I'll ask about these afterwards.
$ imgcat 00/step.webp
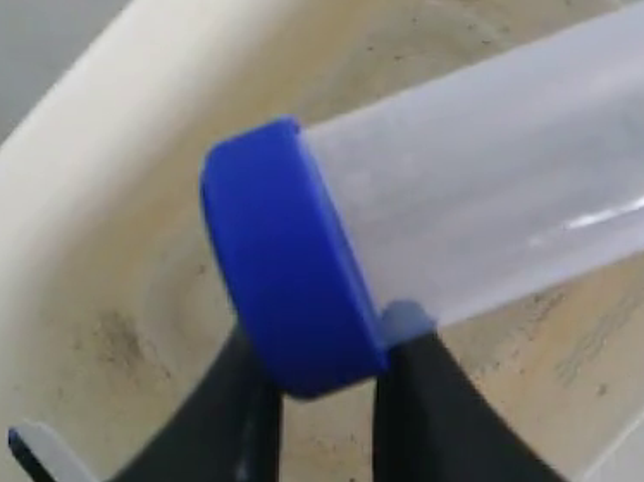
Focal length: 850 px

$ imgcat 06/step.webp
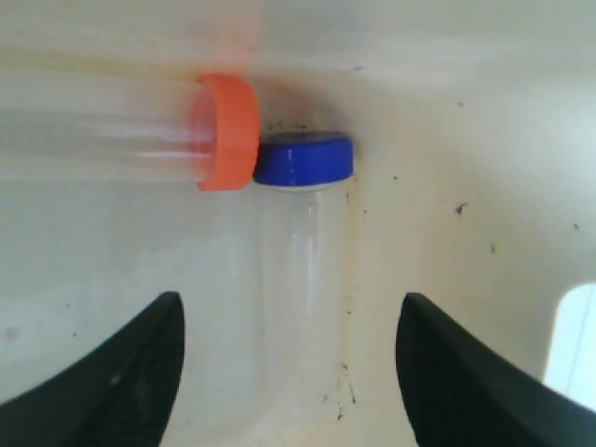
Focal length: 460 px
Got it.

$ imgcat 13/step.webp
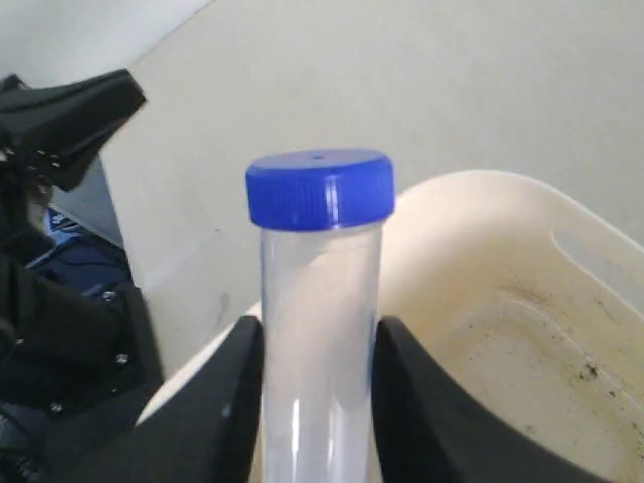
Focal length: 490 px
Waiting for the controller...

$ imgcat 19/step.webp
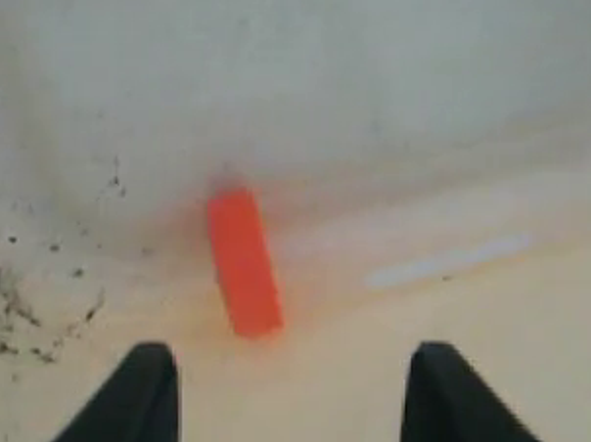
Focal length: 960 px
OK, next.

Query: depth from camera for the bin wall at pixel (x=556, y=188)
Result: 25.7 cm.
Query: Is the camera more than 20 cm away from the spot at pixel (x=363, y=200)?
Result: Yes.
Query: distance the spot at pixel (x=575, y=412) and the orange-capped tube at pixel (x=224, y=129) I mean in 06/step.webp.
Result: 10.5 cm.
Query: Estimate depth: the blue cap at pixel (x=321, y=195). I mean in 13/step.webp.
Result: 9.0 cm.
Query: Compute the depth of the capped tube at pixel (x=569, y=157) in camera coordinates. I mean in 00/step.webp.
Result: 11.2 cm.
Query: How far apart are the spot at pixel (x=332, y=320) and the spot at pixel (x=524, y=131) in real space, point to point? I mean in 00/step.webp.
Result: 3.9 cm.
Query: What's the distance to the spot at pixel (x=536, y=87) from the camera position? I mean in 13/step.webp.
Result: 41.7 cm.
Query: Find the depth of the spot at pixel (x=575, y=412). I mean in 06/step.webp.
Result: 6.9 cm.
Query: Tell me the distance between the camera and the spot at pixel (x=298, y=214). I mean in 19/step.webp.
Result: 25.0 cm.
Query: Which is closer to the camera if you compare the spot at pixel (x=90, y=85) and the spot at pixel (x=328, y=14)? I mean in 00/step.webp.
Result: The spot at pixel (x=90, y=85).
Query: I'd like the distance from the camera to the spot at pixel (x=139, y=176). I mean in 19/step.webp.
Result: 23.9 cm.
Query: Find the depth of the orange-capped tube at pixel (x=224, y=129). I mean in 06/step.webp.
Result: 13.4 cm.
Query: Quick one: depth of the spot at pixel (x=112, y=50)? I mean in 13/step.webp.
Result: 71.1 cm.
